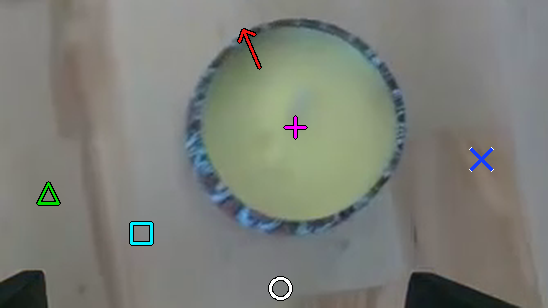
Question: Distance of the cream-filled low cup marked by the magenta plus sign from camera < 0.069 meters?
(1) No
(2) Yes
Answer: 1

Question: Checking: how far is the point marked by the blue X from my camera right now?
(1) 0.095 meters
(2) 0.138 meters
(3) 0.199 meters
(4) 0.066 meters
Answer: 3

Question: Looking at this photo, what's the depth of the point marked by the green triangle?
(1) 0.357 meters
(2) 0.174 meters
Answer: 2

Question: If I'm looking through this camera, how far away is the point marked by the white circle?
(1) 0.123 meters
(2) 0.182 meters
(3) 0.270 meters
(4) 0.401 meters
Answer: 2

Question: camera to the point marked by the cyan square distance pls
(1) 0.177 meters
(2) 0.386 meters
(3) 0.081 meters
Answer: 1

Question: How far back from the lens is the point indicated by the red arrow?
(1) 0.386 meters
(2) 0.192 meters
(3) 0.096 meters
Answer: 2

